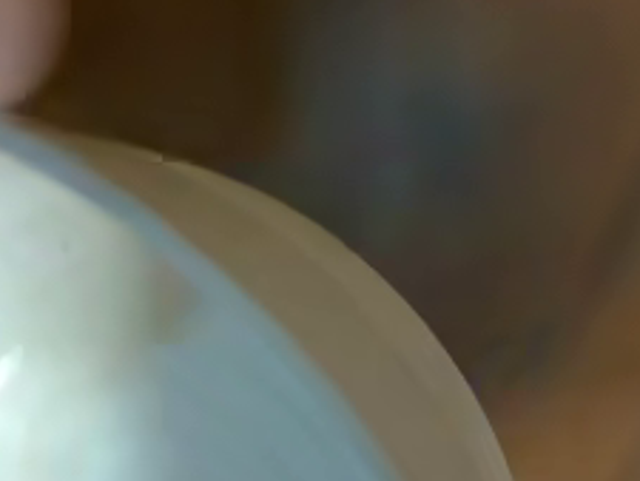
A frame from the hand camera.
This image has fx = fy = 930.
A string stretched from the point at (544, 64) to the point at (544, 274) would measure 4.3 centimetres.
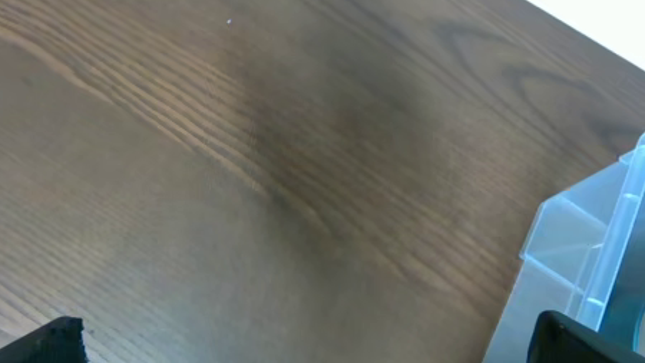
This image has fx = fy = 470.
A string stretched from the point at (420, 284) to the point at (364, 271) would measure 5.1 centimetres.
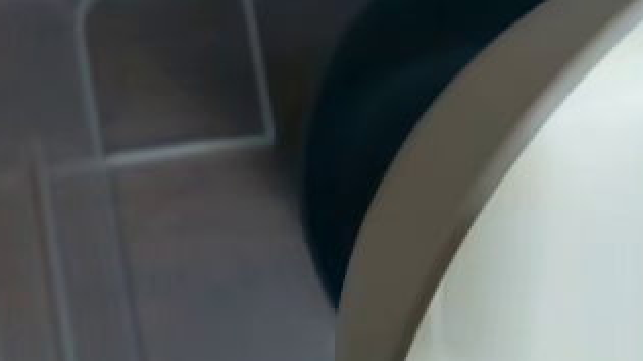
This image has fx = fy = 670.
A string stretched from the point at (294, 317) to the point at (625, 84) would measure 17.0 centimetres.
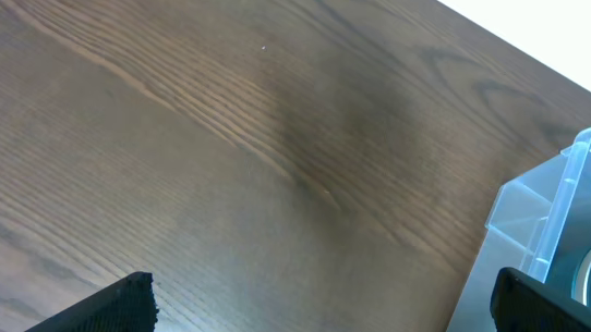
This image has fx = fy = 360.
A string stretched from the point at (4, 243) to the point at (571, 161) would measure 52.7 centimetres.
